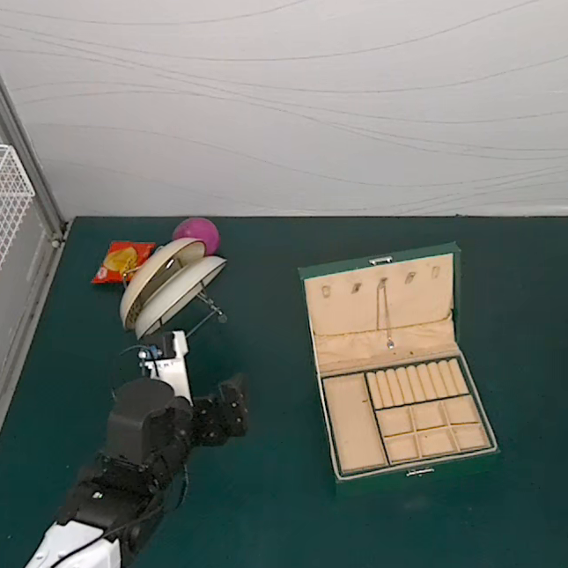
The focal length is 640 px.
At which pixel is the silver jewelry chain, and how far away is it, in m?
(391, 347), 0.965 m
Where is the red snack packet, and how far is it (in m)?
(121, 260), 1.148 m
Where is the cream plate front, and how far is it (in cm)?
(200, 277), 91.4 cm
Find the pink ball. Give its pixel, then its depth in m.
(201, 229), 1.145 m
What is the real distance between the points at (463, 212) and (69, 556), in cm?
95.0
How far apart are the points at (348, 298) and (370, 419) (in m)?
0.177
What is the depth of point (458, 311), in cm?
95.7
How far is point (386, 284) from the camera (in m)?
0.928
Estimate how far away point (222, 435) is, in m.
0.750
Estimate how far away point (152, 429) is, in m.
0.622
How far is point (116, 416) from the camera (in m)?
0.616
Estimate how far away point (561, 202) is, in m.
1.259
